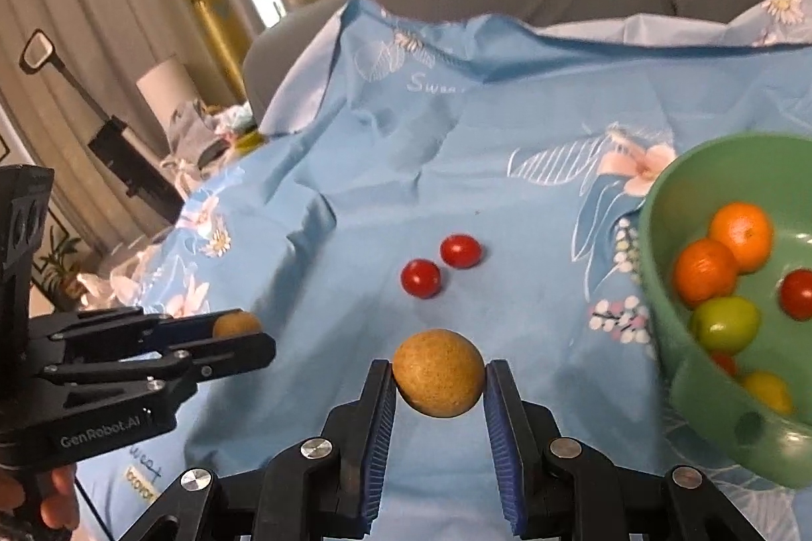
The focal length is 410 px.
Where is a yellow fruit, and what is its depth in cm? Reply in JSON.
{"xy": [440, 373], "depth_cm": 10.7}
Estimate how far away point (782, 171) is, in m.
0.191
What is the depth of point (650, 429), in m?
0.149
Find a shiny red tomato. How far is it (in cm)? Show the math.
Position in the image: (459, 250)
Edge pixels: (440, 251), (482, 251)
Apparent size = 482 - 440 = 42 px
Actual size ≈ 3.0 cm
Distance = focal length × actual size / apparent size = 410 × 3.0 / 42 = 29.3 cm
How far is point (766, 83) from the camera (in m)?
0.300
